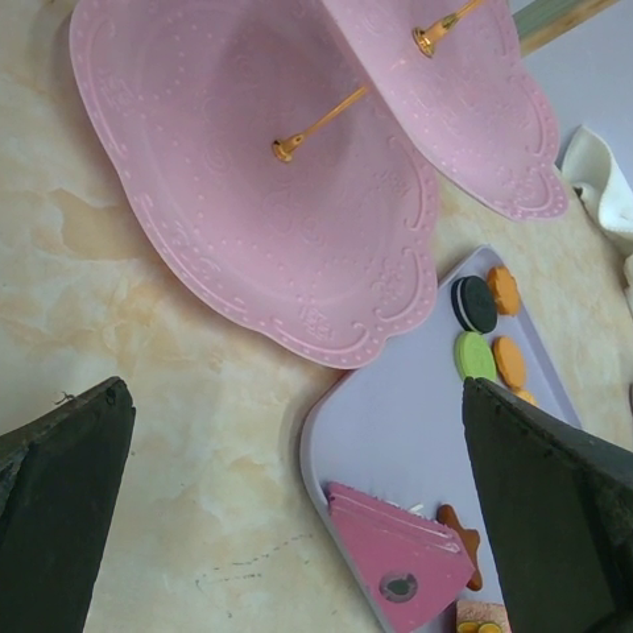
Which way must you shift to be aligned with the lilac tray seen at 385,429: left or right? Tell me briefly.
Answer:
Easy: right.
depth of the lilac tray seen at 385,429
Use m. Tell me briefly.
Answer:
0.328 m.
